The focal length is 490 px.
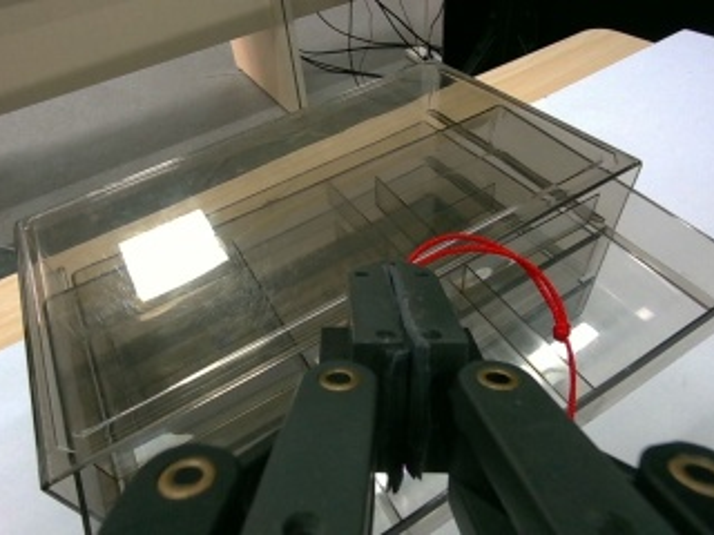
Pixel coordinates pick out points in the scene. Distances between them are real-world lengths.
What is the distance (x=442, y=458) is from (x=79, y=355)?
13.4cm

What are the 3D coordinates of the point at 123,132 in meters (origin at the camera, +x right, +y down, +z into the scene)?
(-0.931, -0.539, 1.908)

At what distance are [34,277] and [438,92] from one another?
21.5cm

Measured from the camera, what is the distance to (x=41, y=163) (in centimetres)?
179.1

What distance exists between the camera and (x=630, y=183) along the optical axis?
202 mm

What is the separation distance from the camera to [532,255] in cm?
21.0

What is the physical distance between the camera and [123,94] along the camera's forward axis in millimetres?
2139

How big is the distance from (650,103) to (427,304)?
0.442 meters

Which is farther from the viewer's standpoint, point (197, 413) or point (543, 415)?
point (197, 413)

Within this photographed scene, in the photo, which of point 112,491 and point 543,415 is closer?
point 543,415

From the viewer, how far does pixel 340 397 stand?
0.223 ft

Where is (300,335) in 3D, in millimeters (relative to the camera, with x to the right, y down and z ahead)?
(-18, 22, 156)

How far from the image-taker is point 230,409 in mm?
162

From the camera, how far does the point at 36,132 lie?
6.460 ft

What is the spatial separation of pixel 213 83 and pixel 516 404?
233.9cm

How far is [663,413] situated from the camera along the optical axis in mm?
235

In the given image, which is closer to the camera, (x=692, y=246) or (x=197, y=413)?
(x=197, y=413)

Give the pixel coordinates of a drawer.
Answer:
(657, 293)
